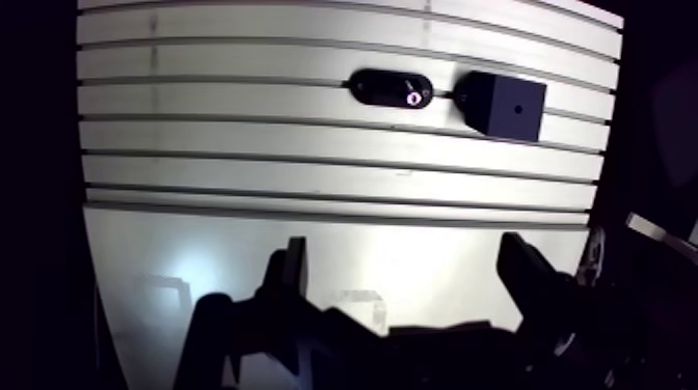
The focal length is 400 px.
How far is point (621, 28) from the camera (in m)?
0.465
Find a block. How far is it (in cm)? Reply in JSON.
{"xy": [505, 105], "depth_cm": 42.8}
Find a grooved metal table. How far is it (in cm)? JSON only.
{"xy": [311, 156], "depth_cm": 51.1}
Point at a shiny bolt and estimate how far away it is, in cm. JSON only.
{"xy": [414, 98], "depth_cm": 44.0}
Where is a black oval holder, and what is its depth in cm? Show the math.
Location: (390, 87)
Edges: (343, 84), (433, 93)
Apparent span = √((433 − 343)² + (93 − 84)²) = 90 px
True span ≈ 11.4 cm
Distance = focal length × true span / apparent span = 400 × 11.4 / 90 = 50.7 cm
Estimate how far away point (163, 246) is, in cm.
52.9
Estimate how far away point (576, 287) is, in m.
0.120
